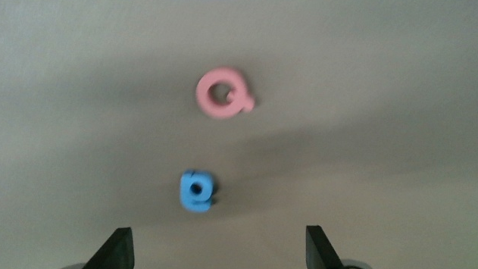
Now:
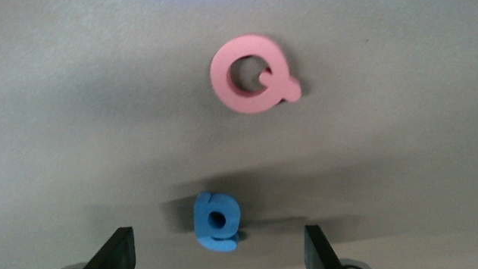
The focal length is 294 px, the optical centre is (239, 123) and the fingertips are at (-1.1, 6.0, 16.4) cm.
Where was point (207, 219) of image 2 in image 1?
[189, 189]
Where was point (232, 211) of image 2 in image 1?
[207, 182]
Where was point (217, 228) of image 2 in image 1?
[196, 195]
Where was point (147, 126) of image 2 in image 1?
[144, 122]
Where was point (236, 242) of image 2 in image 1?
[210, 204]
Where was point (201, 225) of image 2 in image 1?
[185, 193]
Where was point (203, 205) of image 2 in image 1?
[187, 179]
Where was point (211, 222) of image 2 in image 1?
[192, 191]
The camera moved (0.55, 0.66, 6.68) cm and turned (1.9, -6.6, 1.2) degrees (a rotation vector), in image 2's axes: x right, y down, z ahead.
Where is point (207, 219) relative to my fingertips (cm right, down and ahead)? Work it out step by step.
In image 1: (189, 189)
Lens distortion: small
Without the rotation = (189, 189) rotated by (-1.9, 6.6, -1.2) degrees = (225, 199)
Shift in y = 199 - 219 = -20 px
Pixels from centre = 199 - 123 = 76 px
Depth = (focal length * move down - pixels from centre * move ahead) / shift = (294 * 0.66 - 76 * 6.68) / (-20) = (194.04 - 507.68) / (-20) = -313.64 / (-20) = 15.7 cm
Right of the camera = (x - centre x) * depth / focal length = (207 - 239) * 15.7 / 294 = -1.7 cm
Down from the camera = (y - centre y) * depth / focal length = (219 - 123) * 15.7 / 294 = 5.1 cm
From the fingertips = (right, down, depth) - fingertips = (-1.7, 5.1, 15.7) - (-1.1, 6.0, 16.4) = (-0.6, -0.9, -0.7) cm
Between the fingers? yes
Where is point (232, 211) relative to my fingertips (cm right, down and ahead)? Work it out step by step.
In image 1: (207, 182)
Lens distortion: small
Without the rotation = (207, 182) rotated by (-1.9, 6.6, -1.2) degrees = (242, 192)
Shift in y = 192 - 211 = -19 px
Pixels from centre = 192 - 123 = 69 px
Depth = (focal length * move down - pixels from centre * move ahead) / shift = (294 * 0.66 - 69 * 6.68) / (-19) = (194.04 - 460.92) / (-19) = -266.88 / (-19) = 14.0 cm
Right of the camera = (x - centre x) * depth / focal length = (232 - 239) * 14.0 / 294 = -0.3 cm
Down from the camera = (y - centre y) * depth / focal length = (211 - 123) * 14.0 / 294 = 4.2 cm
From the fingertips = (right, down, depth) - fingertips = (-0.3, 4.2, 14.0) - (-1.1, 6.0, 16.4) = (0.8, -1.8, -2.4) cm
Between the fingers? no
